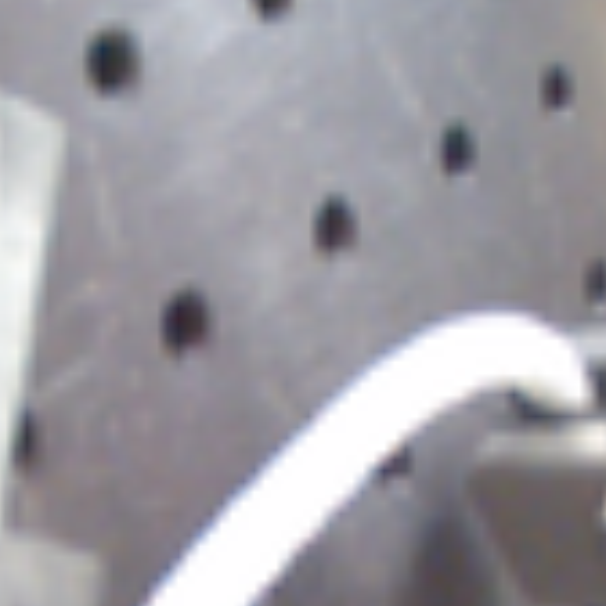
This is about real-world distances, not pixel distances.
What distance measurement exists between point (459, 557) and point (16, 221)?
74 mm

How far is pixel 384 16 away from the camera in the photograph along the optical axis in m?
0.153

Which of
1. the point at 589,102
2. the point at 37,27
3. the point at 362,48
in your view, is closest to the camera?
the point at 37,27

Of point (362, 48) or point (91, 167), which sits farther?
point (362, 48)

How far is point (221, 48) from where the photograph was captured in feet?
0.448

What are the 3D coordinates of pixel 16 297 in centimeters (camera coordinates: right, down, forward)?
(-3.0, -0.1, 11.6)

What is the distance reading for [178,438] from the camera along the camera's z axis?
131 mm

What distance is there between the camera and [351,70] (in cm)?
14.9

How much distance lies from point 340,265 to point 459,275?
0.021 metres

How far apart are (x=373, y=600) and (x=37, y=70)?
0.067 m

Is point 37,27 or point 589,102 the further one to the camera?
point 589,102

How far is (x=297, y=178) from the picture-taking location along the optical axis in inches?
5.61

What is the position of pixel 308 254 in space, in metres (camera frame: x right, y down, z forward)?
(0.001, -0.005, 0.143)

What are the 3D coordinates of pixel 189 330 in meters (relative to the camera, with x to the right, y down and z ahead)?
(-0.014, 0.003, 0.145)

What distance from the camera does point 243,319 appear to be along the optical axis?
0.137 meters

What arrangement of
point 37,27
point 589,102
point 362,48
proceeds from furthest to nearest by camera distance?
point 589,102 → point 362,48 → point 37,27

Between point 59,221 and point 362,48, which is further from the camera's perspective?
point 362,48

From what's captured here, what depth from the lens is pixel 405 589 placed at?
0.151 m

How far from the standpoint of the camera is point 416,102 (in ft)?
0.511

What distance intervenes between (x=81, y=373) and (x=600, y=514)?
5.8 centimetres

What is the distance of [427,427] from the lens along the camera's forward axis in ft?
0.507

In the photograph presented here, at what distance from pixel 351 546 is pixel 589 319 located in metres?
0.055
